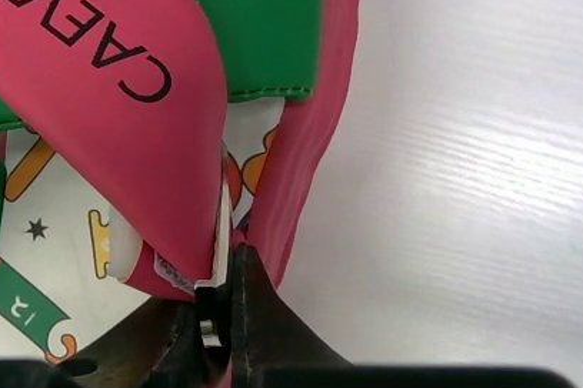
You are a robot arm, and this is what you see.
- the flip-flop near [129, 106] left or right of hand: Left
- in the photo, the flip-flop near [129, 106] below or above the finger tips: Above
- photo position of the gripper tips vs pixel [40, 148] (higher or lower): Lower
